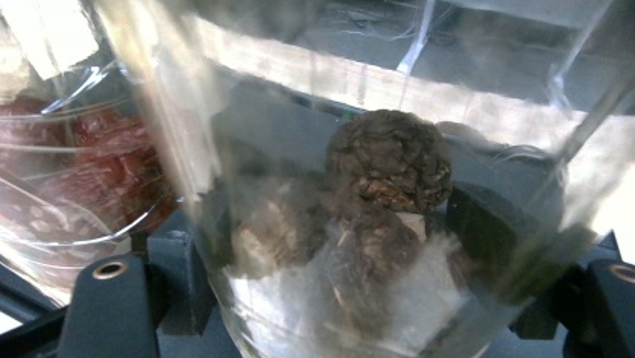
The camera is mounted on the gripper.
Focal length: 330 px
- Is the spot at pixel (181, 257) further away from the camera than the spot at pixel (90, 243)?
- no
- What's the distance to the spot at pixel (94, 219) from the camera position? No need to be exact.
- ~9 centimeters
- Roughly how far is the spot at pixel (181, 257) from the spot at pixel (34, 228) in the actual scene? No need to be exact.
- ~4 centimeters
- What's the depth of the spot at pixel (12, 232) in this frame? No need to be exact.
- ~8 centimeters
